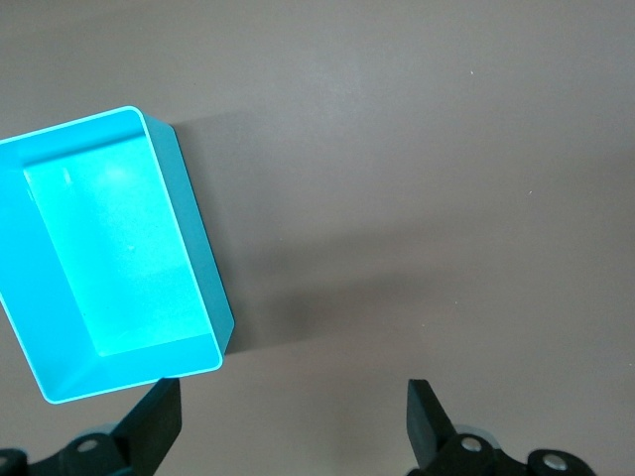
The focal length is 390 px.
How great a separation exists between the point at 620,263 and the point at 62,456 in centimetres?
65.7

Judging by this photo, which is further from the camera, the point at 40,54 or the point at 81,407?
the point at 81,407

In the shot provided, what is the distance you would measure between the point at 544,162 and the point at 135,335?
63.2 centimetres

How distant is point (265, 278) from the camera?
0.553 m

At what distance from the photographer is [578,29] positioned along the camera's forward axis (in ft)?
1.546

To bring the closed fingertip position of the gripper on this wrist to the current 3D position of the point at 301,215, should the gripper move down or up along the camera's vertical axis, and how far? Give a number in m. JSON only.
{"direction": "up", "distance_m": 0.099}

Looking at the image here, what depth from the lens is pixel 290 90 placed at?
1.622 feet

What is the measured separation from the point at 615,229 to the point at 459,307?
236 mm

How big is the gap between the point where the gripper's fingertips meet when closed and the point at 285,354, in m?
0.431

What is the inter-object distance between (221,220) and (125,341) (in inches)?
9.64

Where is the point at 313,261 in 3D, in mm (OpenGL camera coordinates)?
(-11, -27, -546)

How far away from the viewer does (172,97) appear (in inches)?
19.65

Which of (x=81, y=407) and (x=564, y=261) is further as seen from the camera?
(x=81, y=407)

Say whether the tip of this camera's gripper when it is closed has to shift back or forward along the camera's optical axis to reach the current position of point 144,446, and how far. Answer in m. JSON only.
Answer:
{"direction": "back", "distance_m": 0.045}

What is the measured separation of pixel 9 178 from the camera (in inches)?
19.73

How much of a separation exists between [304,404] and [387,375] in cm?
13.8

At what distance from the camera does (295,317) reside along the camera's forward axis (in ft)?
1.857

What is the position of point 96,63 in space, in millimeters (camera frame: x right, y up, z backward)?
(-289, 230, -492)

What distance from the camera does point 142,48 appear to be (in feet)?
1.596

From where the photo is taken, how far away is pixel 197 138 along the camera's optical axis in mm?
510

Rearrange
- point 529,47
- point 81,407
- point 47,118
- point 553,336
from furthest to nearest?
1. point 81,407
2. point 553,336
3. point 47,118
4. point 529,47

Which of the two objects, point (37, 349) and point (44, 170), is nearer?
point (37, 349)

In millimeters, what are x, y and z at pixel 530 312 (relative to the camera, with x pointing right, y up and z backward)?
(306, -103, -556)

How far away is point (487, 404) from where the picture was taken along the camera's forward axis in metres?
0.592

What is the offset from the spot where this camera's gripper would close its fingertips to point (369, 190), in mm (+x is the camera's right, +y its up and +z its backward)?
(77, 132, -357)

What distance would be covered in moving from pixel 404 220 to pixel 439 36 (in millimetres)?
236

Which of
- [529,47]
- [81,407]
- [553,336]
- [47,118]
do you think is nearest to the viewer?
[529,47]
